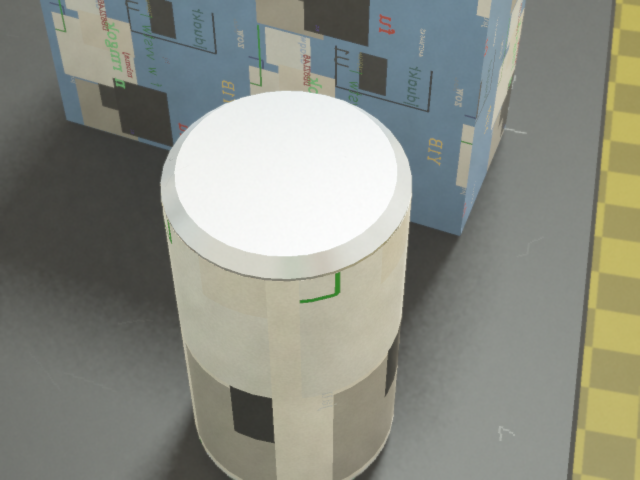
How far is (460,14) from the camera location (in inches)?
15.42

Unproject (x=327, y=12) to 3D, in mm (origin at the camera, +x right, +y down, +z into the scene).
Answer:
(2, -74, 412)

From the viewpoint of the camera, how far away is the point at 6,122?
51.0cm

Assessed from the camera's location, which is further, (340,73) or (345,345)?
(340,73)

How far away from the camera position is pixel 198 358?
0.361 m

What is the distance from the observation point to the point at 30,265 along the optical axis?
464 millimetres

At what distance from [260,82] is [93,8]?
0.217 ft

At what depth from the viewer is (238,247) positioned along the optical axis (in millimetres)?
312

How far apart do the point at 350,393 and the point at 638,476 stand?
2.666 feet

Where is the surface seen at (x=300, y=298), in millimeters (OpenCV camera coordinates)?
(-5, 15, 318)

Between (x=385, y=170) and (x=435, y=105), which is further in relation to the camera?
(x=435, y=105)

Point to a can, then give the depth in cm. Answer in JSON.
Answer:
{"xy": [289, 282], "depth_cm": 31.2}

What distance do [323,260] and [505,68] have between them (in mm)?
173

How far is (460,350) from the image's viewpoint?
44.0 centimetres

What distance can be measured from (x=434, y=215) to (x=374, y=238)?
0.504 feet

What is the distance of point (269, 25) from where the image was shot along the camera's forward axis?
1.399 ft

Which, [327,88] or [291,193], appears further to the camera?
[327,88]

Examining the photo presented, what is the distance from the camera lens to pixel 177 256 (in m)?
0.330
